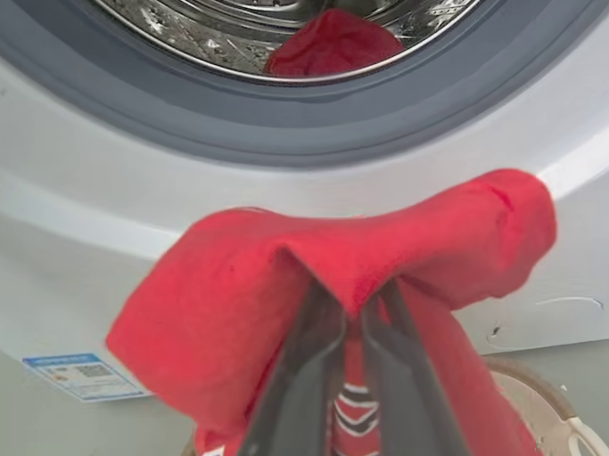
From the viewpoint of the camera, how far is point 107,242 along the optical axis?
12.27 inches

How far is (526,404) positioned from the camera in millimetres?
330

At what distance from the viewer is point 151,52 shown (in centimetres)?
31.2

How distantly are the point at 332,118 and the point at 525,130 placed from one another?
0.12 metres

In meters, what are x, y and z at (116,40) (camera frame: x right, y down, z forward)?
(-0.115, -0.115, 0.290)

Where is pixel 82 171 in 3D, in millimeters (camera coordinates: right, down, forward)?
(-134, -34, 288)

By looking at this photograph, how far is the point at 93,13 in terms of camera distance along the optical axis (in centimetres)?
29.1

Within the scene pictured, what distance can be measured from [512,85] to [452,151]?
55 millimetres

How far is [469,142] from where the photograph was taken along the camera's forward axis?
10.78 inches

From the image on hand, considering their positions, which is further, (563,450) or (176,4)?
(176,4)

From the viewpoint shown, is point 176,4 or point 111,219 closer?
point 111,219

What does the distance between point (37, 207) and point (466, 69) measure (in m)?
0.27

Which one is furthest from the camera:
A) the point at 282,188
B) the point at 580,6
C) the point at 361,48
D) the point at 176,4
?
the point at 176,4

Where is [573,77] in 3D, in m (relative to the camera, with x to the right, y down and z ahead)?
(0.154, -0.088, 0.238)

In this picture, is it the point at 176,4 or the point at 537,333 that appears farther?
the point at 176,4

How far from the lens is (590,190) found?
0.27 meters

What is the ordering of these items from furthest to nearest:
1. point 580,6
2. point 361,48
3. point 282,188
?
point 361,48 > point 282,188 > point 580,6

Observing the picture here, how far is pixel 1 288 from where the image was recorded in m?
0.34

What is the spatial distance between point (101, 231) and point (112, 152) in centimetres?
6.0

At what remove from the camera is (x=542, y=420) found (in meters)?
0.32

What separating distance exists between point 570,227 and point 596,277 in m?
0.09

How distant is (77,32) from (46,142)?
0.210 ft

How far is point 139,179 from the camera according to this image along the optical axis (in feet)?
0.97
